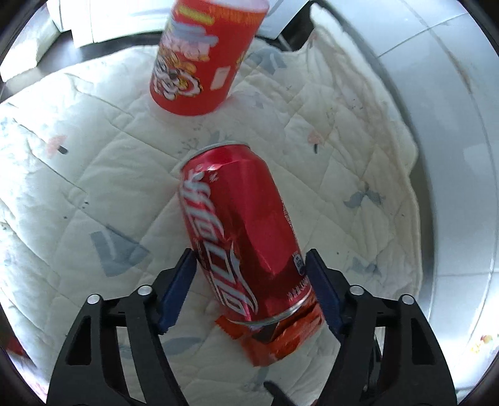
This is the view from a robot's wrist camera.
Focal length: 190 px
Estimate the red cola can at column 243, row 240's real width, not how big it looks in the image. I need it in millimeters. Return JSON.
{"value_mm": 62}
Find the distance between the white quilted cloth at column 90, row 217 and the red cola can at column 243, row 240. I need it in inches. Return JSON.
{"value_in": 5}
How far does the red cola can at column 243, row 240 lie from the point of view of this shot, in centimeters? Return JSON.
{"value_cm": 10}
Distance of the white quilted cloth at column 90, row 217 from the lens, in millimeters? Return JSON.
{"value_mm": 113}
